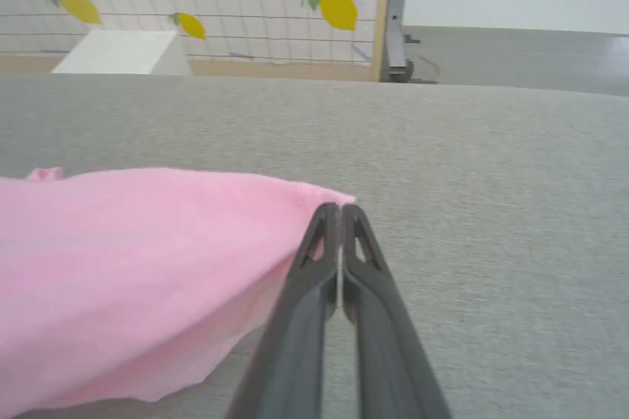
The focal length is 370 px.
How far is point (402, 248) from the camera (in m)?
0.227
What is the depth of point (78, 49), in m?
0.823
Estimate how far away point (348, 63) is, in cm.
87.3
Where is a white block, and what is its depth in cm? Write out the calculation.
Location: (113, 52)
Endpoints: (71, 51), (185, 53)
Span in the image = sqrt((185 - 71)**2 + (53 - 51)**2) = 114 px
Actual span ~ 24.8 cm
Distance from the camera = focal length * actual span / span in the image = 370 * 24.8 / 114 = 80.5 cm
